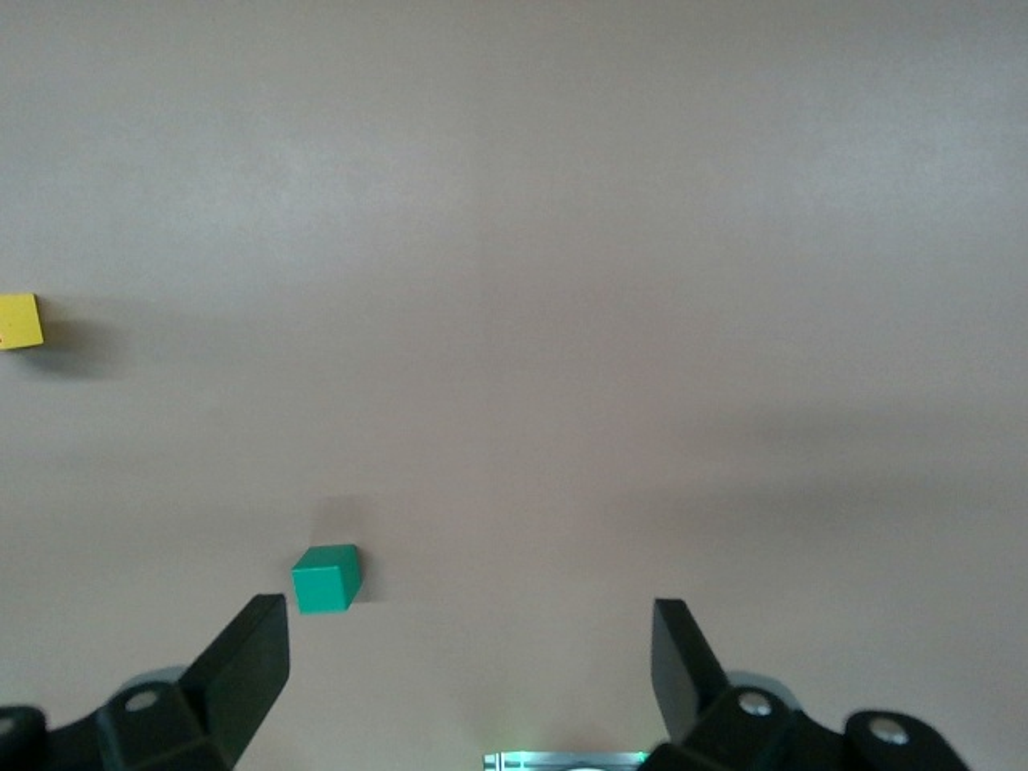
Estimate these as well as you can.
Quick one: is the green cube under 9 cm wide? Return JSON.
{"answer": true}
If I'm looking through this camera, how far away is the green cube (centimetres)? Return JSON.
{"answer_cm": 59.6}
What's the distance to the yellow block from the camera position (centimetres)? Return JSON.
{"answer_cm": 58.6}
